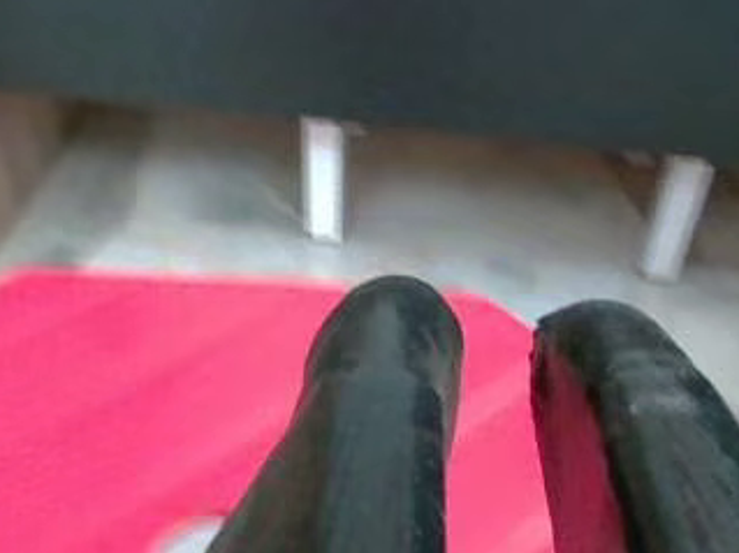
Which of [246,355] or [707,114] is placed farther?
[707,114]

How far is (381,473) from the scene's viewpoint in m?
0.062

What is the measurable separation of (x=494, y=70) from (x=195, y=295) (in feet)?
1.859

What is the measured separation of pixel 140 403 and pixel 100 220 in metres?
0.872

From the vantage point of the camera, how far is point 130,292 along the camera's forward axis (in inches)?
14.96

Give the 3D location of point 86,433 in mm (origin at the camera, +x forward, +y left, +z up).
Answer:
(321, 96, -54)

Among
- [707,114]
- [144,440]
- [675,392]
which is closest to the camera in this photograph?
[675,392]

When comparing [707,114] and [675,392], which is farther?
[707,114]

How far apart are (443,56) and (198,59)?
231 millimetres

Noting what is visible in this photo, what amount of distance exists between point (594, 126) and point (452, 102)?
0.139 metres

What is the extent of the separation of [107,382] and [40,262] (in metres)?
0.808

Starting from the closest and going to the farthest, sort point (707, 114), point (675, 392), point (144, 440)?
point (675, 392)
point (144, 440)
point (707, 114)

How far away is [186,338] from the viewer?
0.359 metres

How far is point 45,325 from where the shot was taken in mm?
365

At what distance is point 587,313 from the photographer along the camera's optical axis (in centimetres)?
8.9

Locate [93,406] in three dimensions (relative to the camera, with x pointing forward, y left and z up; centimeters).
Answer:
(33.1, 9.6, -4.6)

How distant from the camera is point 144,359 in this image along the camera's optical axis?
13.77 inches

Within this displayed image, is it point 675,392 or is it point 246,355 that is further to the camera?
point 246,355

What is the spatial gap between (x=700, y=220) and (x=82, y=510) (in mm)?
1060

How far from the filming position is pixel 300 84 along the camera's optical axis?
2.973ft

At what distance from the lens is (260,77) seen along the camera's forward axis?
907 mm

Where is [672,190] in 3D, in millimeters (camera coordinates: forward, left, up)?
(1028, -338, 95)

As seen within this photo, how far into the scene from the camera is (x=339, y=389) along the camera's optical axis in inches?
2.73
